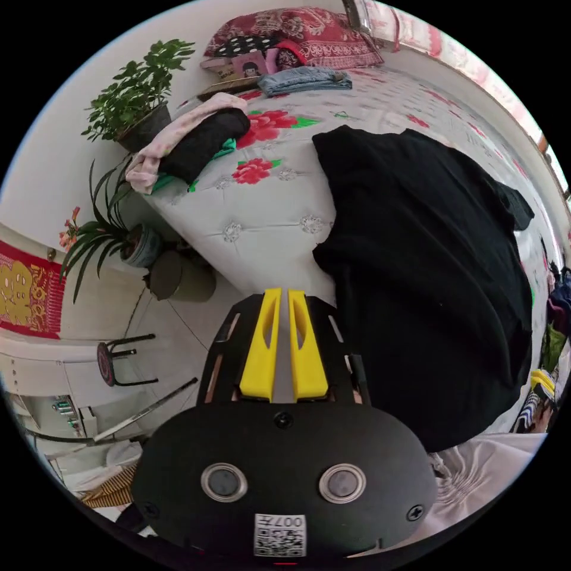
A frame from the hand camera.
Length of the straight line joining point column 157, row 304 and point column 398, row 341 in centimetres? Use a full sentence.
Answer: From point column 157, row 304 to point column 398, row 341 it is 155.3 centimetres.
Length of the straight line joining point column 239, row 169 and point column 411, row 242 in centimetres? Use a full sentence.
Answer: From point column 239, row 169 to point column 411, row 242 it is 31.2 centimetres.
Length of the straight line joining point column 181, row 394 and point column 172, row 278 in centimetres? Use a full sentence.
Answer: From point column 181, row 394 to point column 172, row 278 it is 93.0 centimetres.
Next: depth of point column 181, row 394 minus depth of point column 286, row 226. In centimetres, please. Use a full sentence.
Answer: Measured from the camera, point column 181, row 394 sits behind point column 286, row 226 by 76.1 centimetres.
Please tell me the depth of point column 398, row 341 as seen from the camera. In centimetres, please. Use a full sentence.
Answer: Seen from the camera, point column 398, row 341 lies at a depth of 16.3 centimetres.
Work out how far point column 157, row 304 is from the camera's viewpoint. In centimetres, please. Use a full sentence.
Answer: The z-distance from the camera to point column 157, row 304 is 113.0 centimetres.
